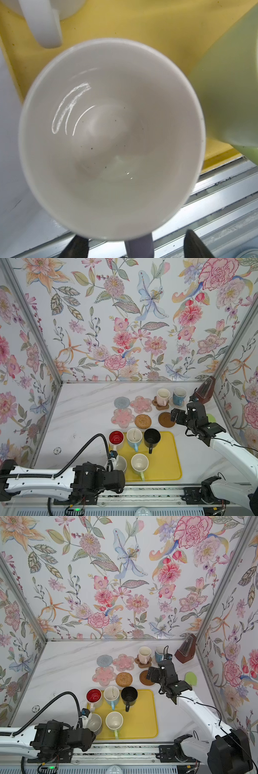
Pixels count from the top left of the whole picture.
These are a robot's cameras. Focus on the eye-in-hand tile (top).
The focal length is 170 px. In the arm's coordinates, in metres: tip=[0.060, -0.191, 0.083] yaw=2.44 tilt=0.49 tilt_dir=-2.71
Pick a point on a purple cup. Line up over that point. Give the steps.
Purple cup: pixel (111, 139)
Spot straight below the gripper: (135, 241)
Error right in the image ≈ -0.007 m
Error up in the image ≈ 0.054 m
Image right, in the arm's axes = (cos(yaw), sin(yaw)) = (cos(2.44), sin(2.44)) = (-0.764, 0.645)
Image up, in the arm's axes = (-sin(yaw), cos(yaw)) = (-0.645, -0.764)
Move = error right · image right + error up · image up = -0.007 · (-0.764, 0.645) + 0.054 · (-0.645, -0.764) = (-0.029, -0.046) m
Target = tip + move = (0.060, -0.191) + (-0.029, -0.046) = (0.031, -0.237) m
Distance to move = √((-0.029)² + (-0.046)²) = 0.054 m
Lined up to begin with (within 0.02 m)? 0.054 ≥ 0.02, so no
